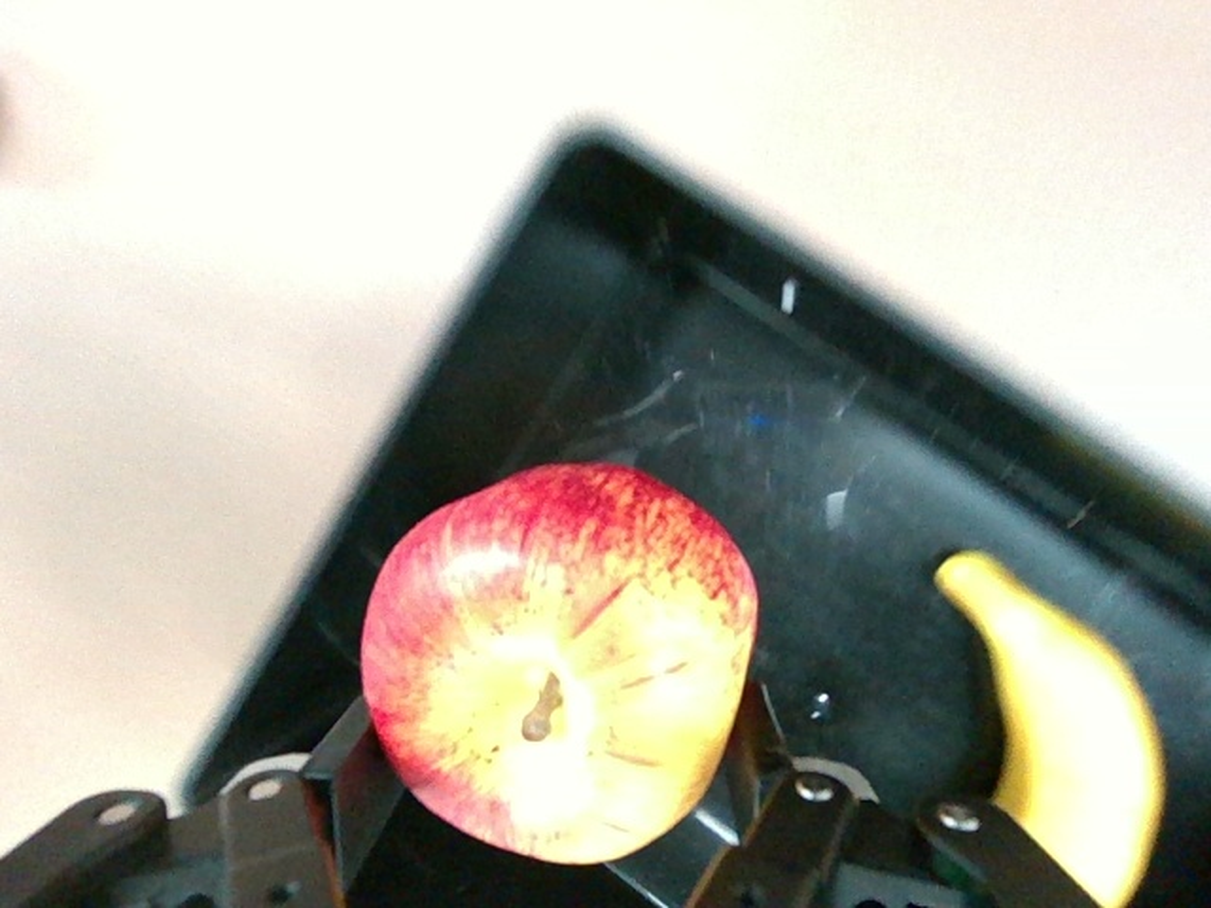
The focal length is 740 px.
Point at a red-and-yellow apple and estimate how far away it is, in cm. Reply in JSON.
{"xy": [561, 664], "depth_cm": 11.3}
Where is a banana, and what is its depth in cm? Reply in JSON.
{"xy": [1068, 729], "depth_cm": 22.1}
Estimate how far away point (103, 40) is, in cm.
32.0
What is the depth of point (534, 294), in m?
0.215
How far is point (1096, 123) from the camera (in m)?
0.236
